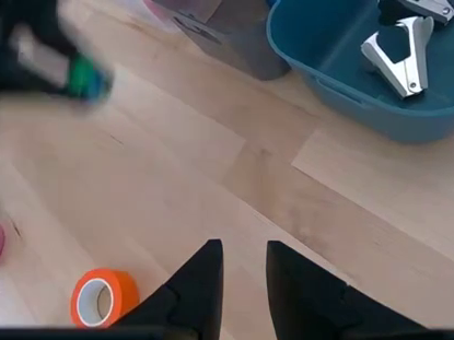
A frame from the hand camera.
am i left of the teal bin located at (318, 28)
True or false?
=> true
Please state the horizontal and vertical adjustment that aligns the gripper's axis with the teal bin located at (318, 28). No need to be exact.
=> right by 0.07 meters, up by 0.08 meters
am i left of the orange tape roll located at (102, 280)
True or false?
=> false
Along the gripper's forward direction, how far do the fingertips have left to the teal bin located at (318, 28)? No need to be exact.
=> about 0.21 meters
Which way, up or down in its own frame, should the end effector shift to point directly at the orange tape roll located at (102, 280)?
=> down
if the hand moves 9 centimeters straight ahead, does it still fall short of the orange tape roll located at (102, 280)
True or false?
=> true
